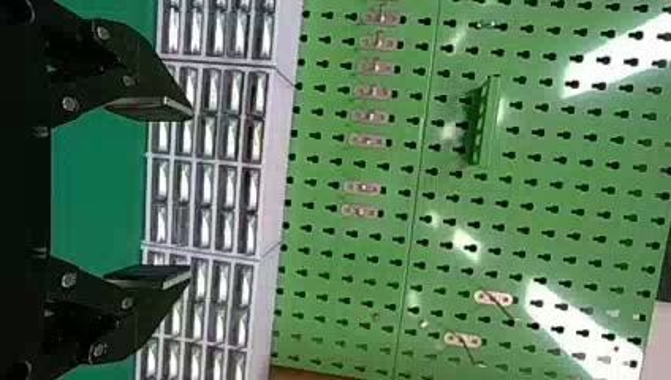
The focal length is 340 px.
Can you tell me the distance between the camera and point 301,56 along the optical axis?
2.358 feet

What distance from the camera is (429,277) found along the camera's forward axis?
727 mm

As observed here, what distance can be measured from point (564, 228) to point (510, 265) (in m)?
0.129

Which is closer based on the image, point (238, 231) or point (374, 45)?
point (238, 231)

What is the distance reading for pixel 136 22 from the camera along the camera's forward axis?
55.0 centimetres

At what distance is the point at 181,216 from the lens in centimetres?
61.2

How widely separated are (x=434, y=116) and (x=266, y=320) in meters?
0.543

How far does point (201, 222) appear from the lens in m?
0.611

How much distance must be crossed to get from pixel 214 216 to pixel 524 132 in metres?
0.619

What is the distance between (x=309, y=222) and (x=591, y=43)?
66.3 centimetres

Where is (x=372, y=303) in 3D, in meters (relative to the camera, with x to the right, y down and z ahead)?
(0.079, 0.245, 0.761)

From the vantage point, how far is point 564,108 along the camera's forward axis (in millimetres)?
683

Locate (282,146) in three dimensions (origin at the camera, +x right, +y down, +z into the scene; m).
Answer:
(-0.109, -0.094, 0.687)

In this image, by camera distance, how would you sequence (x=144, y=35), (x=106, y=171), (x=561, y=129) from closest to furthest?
(x=106, y=171) → (x=144, y=35) → (x=561, y=129)

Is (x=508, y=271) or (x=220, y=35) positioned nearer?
(x=220, y=35)

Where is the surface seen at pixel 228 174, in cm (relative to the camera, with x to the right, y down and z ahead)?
(-18.9, -3.2, 59.5)

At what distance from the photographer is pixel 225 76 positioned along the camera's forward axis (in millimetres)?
576

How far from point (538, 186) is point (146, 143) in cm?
75.6

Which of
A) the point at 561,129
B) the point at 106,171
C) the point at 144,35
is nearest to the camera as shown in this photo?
the point at 106,171

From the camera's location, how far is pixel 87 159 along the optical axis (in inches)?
19.18

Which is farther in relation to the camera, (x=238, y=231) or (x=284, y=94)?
(x=284, y=94)

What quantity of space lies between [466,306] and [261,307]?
1.394 feet

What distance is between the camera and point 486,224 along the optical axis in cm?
70.5
